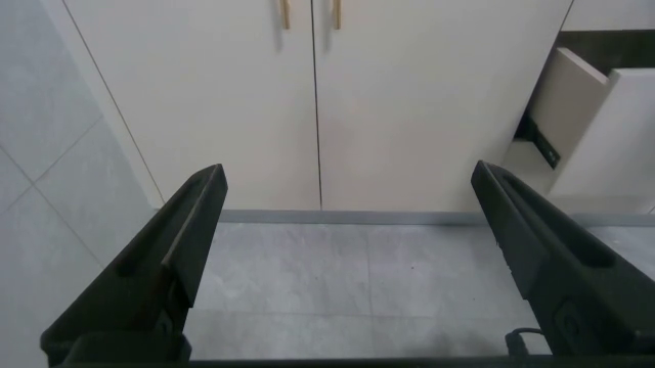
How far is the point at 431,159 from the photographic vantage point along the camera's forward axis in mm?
762

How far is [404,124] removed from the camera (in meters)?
0.698

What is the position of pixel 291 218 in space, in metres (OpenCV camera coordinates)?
(-0.106, 0.086, 0.997)

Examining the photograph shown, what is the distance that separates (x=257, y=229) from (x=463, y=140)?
2.005 ft

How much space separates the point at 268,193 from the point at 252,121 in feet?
0.706

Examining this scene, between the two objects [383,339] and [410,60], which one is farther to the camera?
[383,339]

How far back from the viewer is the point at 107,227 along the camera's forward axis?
0.725 meters

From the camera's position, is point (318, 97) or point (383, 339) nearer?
point (318, 97)

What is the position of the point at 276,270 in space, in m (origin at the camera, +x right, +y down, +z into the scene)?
(-0.133, 0.217, 0.895)

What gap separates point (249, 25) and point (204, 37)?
85 millimetres

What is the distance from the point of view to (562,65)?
0.581m

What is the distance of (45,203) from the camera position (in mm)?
571

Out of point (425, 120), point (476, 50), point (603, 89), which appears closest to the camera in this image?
point (603, 89)

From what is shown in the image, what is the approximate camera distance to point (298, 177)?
0.810 m

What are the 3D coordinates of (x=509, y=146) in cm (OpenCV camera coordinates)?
(40.6, -9.5, 73.7)

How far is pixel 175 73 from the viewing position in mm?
628

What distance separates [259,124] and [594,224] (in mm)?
981

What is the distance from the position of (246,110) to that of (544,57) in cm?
57.0

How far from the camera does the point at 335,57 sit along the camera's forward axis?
0.603 meters

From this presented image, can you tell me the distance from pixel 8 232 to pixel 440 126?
781 mm

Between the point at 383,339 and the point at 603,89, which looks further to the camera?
the point at 383,339

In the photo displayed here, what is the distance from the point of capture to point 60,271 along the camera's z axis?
60.5cm

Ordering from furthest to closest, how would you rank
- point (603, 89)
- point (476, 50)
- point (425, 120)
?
point (425, 120), point (476, 50), point (603, 89)
